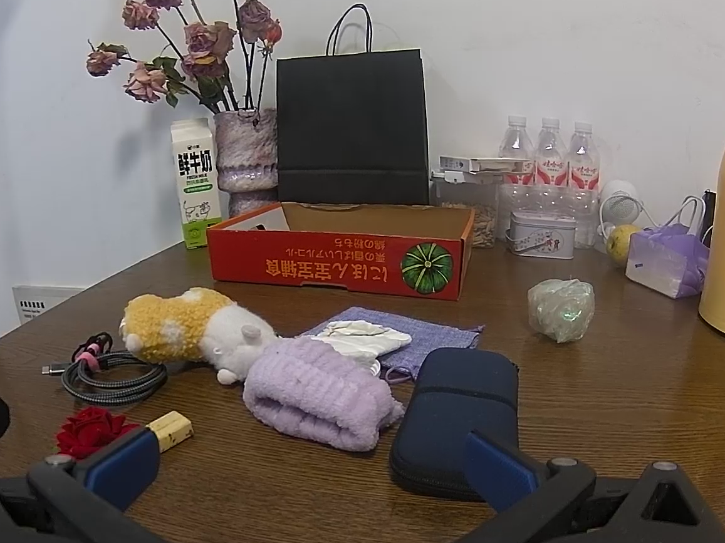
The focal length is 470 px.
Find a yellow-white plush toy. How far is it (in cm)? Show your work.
Position in the image: (198, 326)
Edges: (189, 360), (211, 289)
Size in the image = √((211 − 189)² + (360 − 289)²) = 74 px
Physical size ≈ 6.2 cm
Distance from the camera = focal length × physical size / size in the image = 470 × 6.2 / 74 = 39.4 cm
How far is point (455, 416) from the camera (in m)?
0.259
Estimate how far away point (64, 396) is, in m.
0.349
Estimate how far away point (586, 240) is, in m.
0.714
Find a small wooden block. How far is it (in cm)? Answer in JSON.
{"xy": [173, 428], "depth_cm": 28.7}
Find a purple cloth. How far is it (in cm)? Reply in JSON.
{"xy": [403, 363], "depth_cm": 35.9}
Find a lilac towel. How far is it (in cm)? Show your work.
Position in the image: (302, 389)
Edges: (299, 436), (347, 357)
Size in the image = √((347 − 299)² + (436 − 357)²) = 92 px
Physical size ≈ 5.9 cm
Distance from the camera = focal length × physical size / size in the image = 470 × 5.9 / 92 = 30.1 cm
